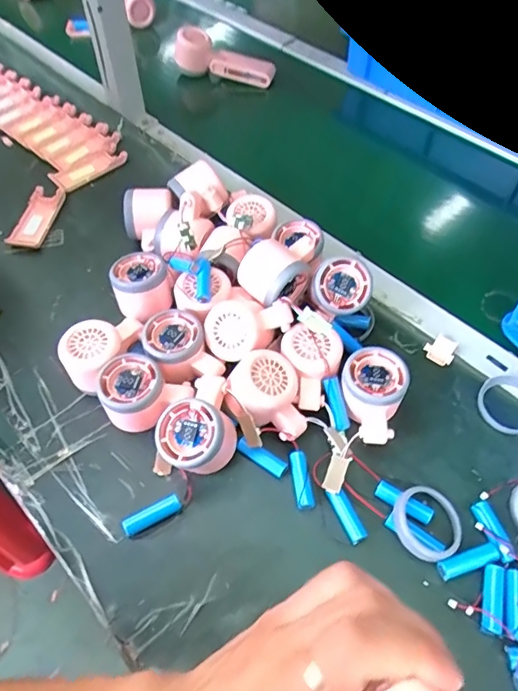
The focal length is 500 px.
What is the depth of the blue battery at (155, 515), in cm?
42.5
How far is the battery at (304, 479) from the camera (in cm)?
44.4
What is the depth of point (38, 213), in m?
0.625
